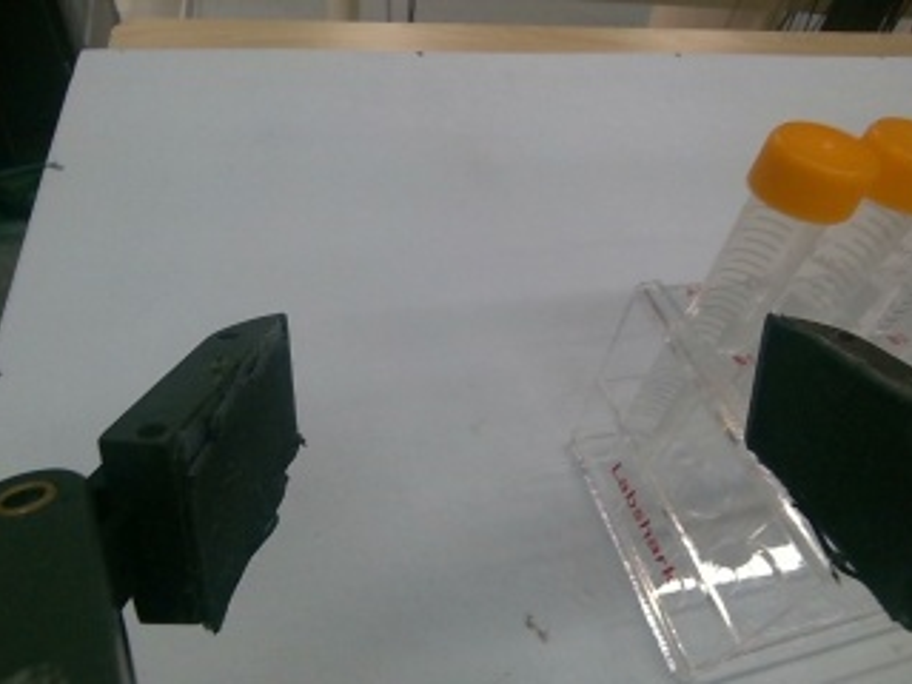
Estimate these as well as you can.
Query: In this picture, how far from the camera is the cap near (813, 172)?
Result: 4.5in.
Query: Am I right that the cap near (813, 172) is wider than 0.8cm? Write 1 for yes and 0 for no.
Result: 1
